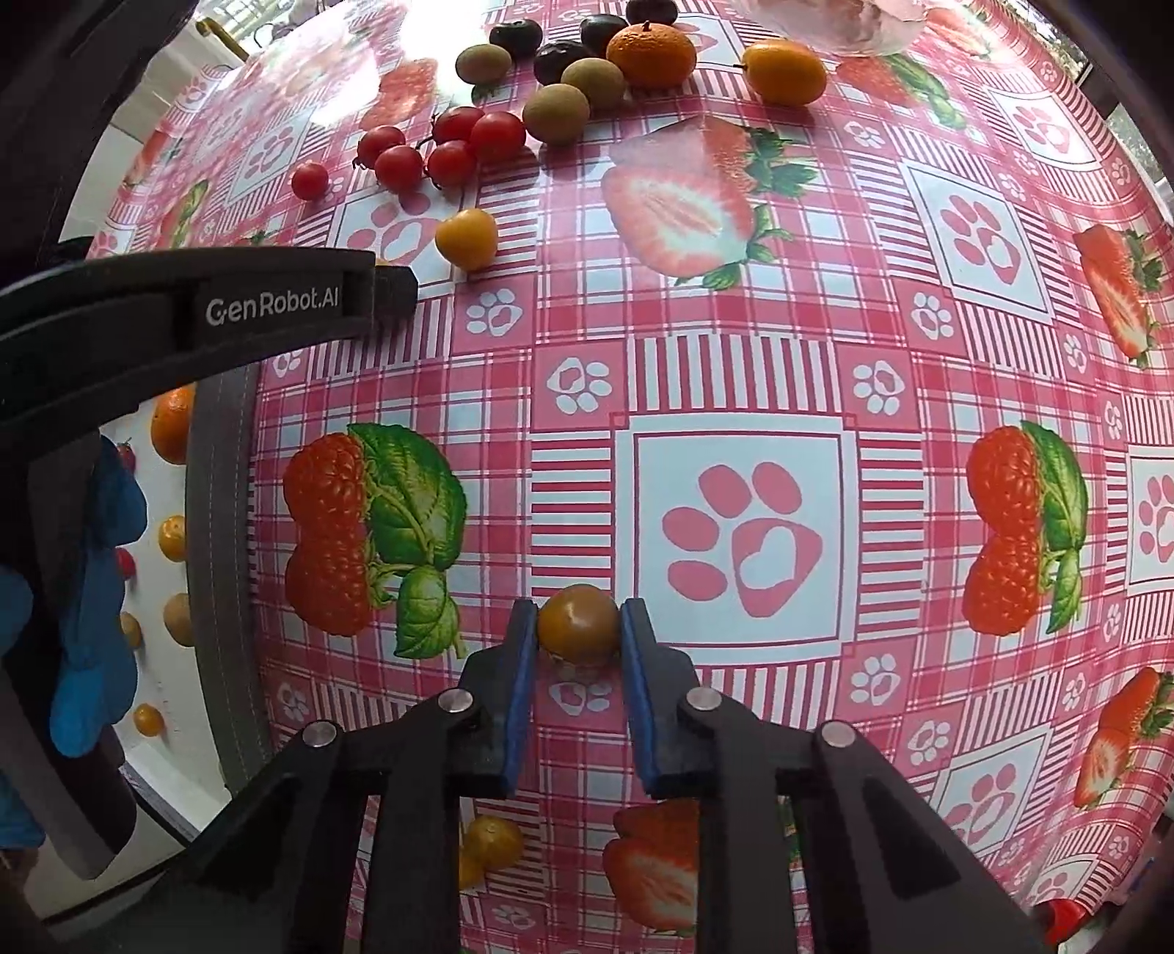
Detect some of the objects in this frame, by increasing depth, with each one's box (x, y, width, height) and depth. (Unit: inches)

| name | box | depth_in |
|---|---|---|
| yellow cherry tomato | [537, 584, 83, 82] | 4.3 |
| yellow cherry tomato | [464, 815, 60, 56] | 4.7 |
| yellow cherry tomato | [459, 850, 25, 41] | 4.9 |
| yellow cherry tomato | [434, 208, 64, 64] | 5.0 |
| red cherry tomato | [468, 112, 59, 51] | 5.0 |
| red cherry tomato | [432, 106, 52, 39] | 5.1 |
| red cherry tomato | [426, 141, 51, 47] | 5.3 |
| red cherry tomato | [354, 125, 52, 44] | 5.4 |
| red cherry tomato | [373, 145, 51, 48] | 5.4 |
| red cherry tomato | [291, 161, 38, 40] | 5.9 |

